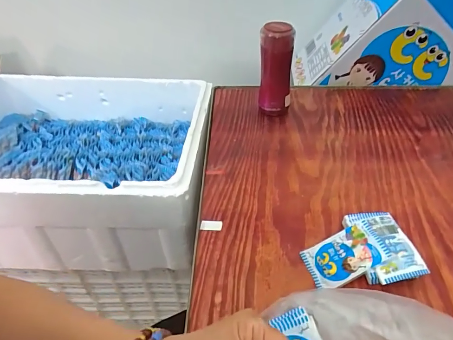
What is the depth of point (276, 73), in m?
0.66
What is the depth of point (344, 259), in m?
0.43
